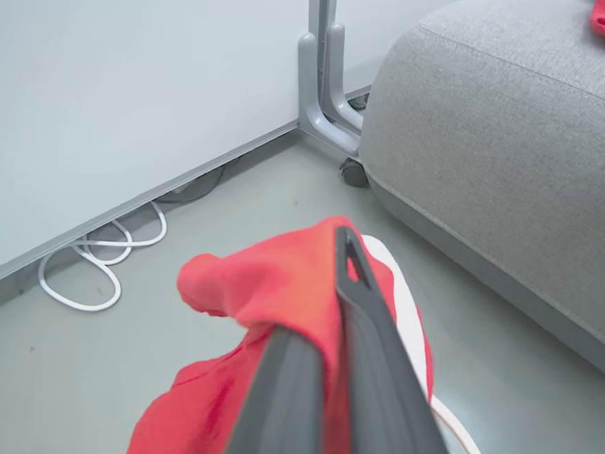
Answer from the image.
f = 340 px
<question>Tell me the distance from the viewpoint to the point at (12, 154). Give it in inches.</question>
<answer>16.2 inches.</answer>
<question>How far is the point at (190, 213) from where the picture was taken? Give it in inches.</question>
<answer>25.3 inches.</answer>
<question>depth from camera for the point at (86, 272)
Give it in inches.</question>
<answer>22.2 inches.</answer>
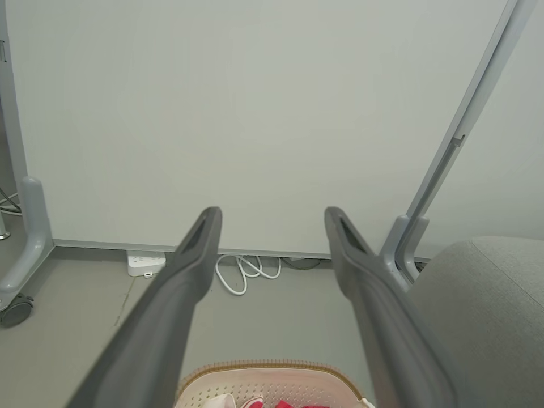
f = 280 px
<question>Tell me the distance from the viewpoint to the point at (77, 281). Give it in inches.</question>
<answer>27.1 inches.</answer>
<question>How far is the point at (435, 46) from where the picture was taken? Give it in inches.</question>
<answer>23.0 inches.</answer>
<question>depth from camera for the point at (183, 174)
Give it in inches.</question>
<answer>25.6 inches.</answer>
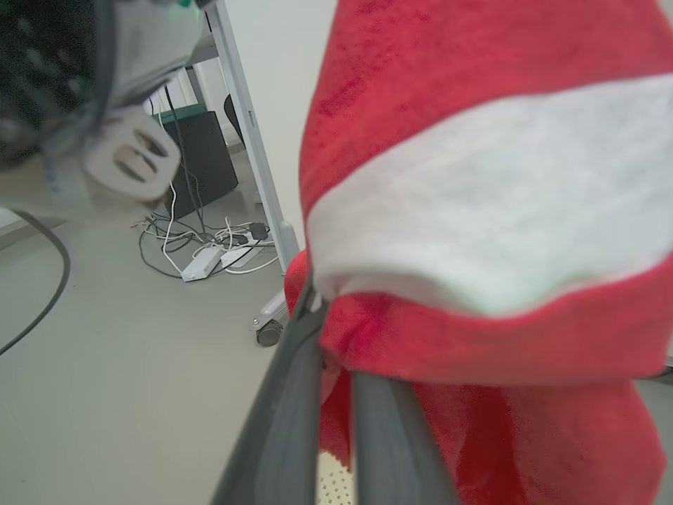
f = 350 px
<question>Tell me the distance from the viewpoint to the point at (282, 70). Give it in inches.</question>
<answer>25.6 inches.</answer>
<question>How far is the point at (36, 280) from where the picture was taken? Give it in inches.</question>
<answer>56.3 inches.</answer>
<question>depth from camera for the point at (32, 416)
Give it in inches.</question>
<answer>30.0 inches.</answer>
